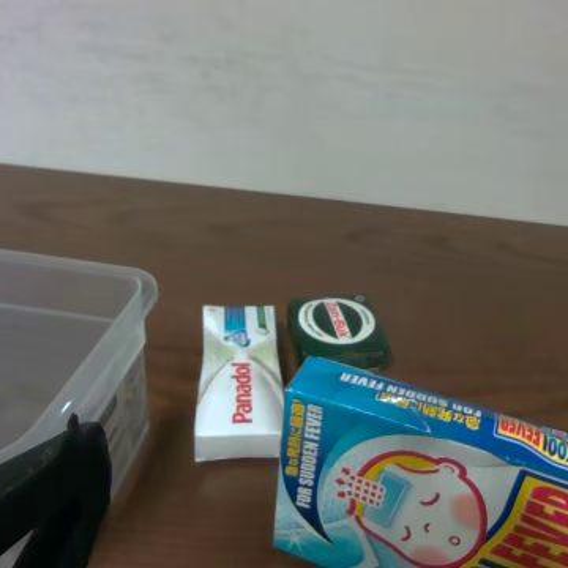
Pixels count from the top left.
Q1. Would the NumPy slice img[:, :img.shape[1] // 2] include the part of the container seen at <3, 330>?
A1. yes

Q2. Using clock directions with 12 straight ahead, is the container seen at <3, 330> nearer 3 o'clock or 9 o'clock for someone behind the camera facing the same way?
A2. 9 o'clock

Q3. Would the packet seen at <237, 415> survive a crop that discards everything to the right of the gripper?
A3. yes

